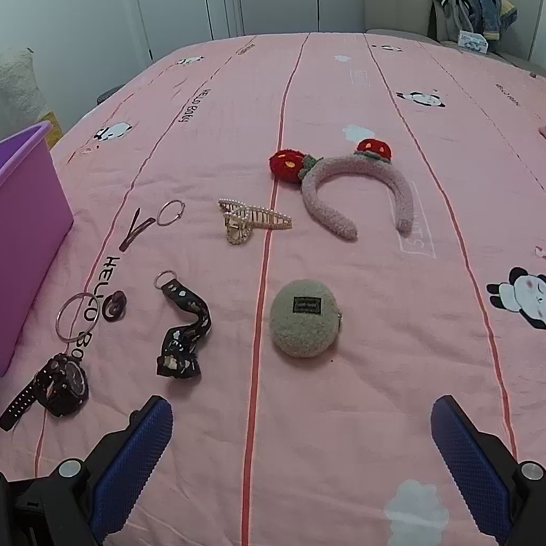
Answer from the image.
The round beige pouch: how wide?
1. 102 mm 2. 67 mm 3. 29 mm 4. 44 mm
2
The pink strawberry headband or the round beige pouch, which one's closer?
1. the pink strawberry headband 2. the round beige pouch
2
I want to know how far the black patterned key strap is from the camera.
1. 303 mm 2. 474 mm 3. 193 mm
1
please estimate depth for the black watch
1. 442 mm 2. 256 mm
2
